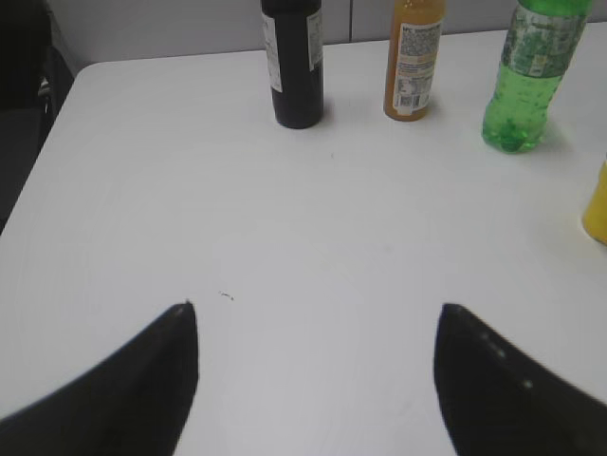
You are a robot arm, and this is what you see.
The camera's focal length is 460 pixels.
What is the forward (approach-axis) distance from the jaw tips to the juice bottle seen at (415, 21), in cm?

38.4

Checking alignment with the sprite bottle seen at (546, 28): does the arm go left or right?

right

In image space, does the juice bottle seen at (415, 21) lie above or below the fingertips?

above

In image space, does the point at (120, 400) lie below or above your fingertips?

below

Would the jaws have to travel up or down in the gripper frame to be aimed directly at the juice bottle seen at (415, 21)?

up

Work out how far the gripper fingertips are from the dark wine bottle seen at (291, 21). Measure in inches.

15.5

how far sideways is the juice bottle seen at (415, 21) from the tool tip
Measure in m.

0.100 right

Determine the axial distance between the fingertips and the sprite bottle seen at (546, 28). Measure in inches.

12.2

